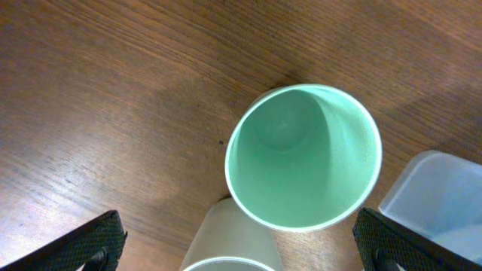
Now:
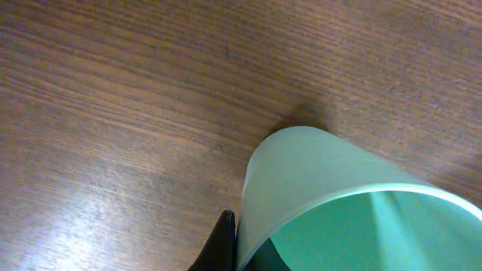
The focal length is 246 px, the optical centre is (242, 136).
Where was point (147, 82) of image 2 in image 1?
[161, 16]
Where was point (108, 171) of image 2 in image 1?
[122, 83]
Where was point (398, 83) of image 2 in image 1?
[344, 43]
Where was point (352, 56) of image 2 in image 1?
[313, 17]
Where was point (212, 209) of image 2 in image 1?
[197, 125]
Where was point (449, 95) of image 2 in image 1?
[380, 57]
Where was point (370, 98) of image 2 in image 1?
[323, 52]
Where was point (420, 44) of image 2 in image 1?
[363, 15]
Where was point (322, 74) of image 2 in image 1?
[290, 28]
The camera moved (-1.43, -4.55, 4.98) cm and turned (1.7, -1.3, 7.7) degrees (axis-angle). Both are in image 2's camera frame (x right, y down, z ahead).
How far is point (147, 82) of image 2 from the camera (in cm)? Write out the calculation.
Same point in image 1: (161, 16)
Lens distortion: small
Corrected for the turn = (161, 16) rotated by (-1.7, 1.3, -7.7) degrees = (154, 37)
Shift in y = 37 − 82 = -45 px
Pixels from centre = 37 − 136 = -99 px
Depth = (focal length × move down − pixels from centre × move ahead) ÷ shift = (246 × (-4.55) − (-99) × 4.98) ÷ (-45) = (-1119.3 − (-493.02)) ÷ (-45) = -626.28 ÷ (-45) = 13.9 cm
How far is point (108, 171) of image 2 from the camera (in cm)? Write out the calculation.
Same point in image 1: (122, 83)
Lens distortion: small
Corrected for the turn = (122, 83) rotated by (-1.7, 1.3, -7.7) degrees = (124, 107)
Shift in y = 107 − 171 = -64 px
Pixels from centre = 107 − 136 = -29 px
Depth = (focal length × move down − pixels from centre × move ahead) ÷ shift = (246 × (-4.55) − (-29) × 4.98) ÷ (-64) = (-1119.3 − (-144.42)) ÷ (-64) = -974.88 ÷ (-64) = 15.2 cm
